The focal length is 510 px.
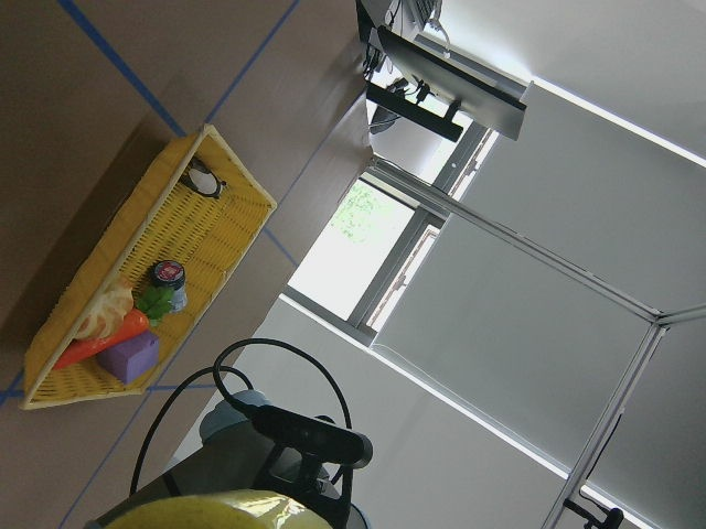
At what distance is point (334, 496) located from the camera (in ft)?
1.25

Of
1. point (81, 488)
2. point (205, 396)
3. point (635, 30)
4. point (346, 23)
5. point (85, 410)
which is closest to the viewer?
point (85, 410)

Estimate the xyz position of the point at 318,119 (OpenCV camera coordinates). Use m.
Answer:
(-0.070, -0.298, 1.035)

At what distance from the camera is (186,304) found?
86.2 cm

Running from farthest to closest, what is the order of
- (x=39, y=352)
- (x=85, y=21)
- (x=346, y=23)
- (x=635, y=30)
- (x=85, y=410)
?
(x=635, y=30) → (x=346, y=23) → (x=85, y=410) → (x=39, y=352) → (x=85, y=21)

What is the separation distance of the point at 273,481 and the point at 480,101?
2.910 ft

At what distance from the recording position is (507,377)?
2505mm

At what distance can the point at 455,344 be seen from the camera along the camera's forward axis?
2567 mm

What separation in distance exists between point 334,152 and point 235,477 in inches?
36.11

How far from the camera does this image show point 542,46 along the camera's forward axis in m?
2.65

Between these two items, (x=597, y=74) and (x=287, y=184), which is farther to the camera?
(x=597, y=74)

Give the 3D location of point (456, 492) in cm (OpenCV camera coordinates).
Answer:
(47.5, 104.1, 236.2)

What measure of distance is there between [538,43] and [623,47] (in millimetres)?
423

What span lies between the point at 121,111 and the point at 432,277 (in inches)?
87.20

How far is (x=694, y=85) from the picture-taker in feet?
7.68

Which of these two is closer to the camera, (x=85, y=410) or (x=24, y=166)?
(x=24, y=166)

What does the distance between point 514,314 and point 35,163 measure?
2383mm

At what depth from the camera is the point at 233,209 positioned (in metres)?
0.86

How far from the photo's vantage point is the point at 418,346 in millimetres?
2582

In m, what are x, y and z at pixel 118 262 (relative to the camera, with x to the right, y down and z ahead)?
(-0.269, -0.004, 0.588)

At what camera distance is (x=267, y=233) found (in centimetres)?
113.2

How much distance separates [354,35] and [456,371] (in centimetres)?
190.2

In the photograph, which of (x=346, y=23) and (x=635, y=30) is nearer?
(x=346, y=23)
